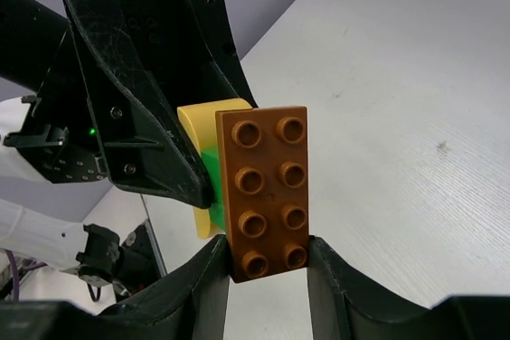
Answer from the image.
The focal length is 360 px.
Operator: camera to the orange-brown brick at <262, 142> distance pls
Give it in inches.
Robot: The camera is 5.0 inches from the orange-brown brick at <262, 142>.
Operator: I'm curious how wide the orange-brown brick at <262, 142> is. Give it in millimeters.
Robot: Around 32 millimeters, I'd say.
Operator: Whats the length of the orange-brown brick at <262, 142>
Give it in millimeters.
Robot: That's around 62 millimeters.
